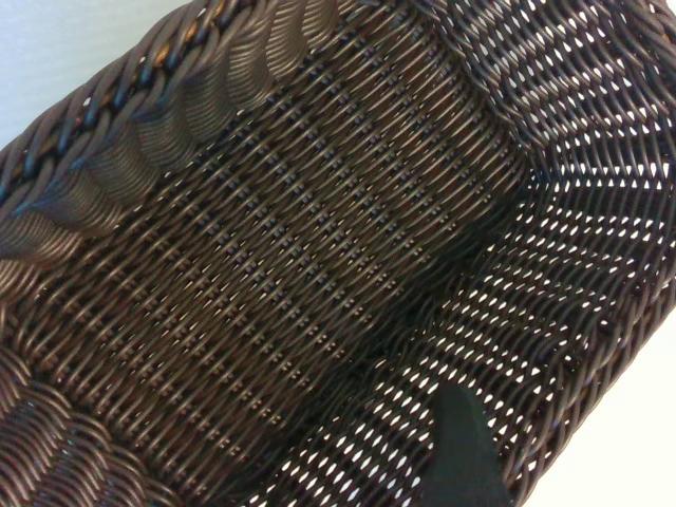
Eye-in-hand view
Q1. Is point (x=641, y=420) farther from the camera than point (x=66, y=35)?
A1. Yep

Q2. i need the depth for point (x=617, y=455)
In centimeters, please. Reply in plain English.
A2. Close to 34.6 centimetres.

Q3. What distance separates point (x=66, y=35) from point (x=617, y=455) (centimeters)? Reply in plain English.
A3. About 37.6 centimetres, straight-line.

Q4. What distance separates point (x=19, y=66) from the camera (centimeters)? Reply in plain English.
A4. Its depth is about 20.6 centimetres.

